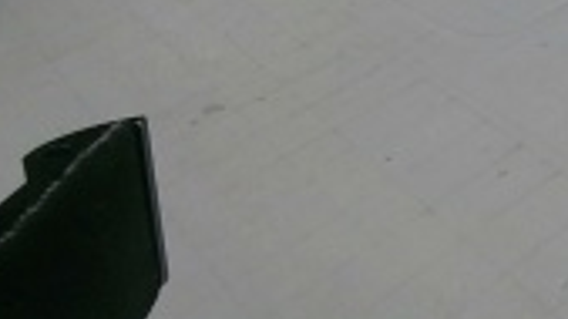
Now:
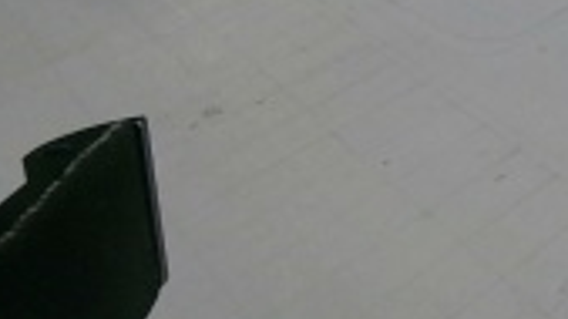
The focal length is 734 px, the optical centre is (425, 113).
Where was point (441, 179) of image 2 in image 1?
[444, 175]
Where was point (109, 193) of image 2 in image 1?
on the gripper
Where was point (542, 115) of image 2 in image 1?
[545, 111]
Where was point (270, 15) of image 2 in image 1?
[271, 11]
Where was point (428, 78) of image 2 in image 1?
[430, 75]
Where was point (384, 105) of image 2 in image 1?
[386, 102]
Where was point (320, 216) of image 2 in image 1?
[322, 213]
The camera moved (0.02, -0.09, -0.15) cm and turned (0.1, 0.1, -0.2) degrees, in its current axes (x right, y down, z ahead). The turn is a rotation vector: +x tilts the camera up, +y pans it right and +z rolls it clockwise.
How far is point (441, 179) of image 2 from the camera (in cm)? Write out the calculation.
Match in image 1: (444, 175)
Lens distortion: small
With the camera's turn undone = (444, 175) rotated by (-0.1, -0.1, 0.2) degrees = (443, 176)
Disparity in y = 176 − 179 = -3 px, too small to triangulate
Depth ≈ 27.5 cm
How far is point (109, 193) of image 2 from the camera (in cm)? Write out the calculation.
Match in image 1: it moves with the camera, so can't triangulate
Depth ≈ 8.0 cm
